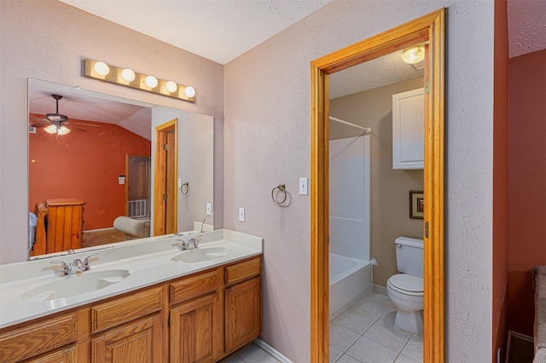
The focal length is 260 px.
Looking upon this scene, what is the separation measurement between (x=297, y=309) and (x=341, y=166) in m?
1.98

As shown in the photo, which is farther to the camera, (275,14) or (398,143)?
(398,143)

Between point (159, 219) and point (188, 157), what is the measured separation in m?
0.58

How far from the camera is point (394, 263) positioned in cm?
295

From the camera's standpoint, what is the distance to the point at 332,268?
3.02 metres

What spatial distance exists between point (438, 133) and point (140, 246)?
80.2 inches

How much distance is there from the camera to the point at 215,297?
178 cm

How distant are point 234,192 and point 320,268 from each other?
105 cm

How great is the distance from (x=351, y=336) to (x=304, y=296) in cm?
85

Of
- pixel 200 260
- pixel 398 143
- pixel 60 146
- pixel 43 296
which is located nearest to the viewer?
pixel 43 296

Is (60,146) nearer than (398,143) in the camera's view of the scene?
Yes

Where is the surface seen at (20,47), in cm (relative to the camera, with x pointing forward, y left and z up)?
(148, 145, 77)

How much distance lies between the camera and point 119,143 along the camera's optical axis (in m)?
1.91

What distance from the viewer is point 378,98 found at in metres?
3.02

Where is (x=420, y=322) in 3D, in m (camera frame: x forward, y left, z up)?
(2.29, -1.31, -1.26)

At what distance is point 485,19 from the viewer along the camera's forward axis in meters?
1.11

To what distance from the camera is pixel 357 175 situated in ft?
10.5

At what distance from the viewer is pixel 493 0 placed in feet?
3.61

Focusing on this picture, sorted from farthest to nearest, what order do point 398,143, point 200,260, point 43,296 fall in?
point 398,143 → point 200,260 → point 43,296

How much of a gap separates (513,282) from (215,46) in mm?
3024

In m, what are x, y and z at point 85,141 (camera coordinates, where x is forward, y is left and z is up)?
(1.76, 1.28, 0.27)

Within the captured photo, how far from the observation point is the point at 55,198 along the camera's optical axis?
5.39 feet

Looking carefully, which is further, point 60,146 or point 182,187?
point 182,187
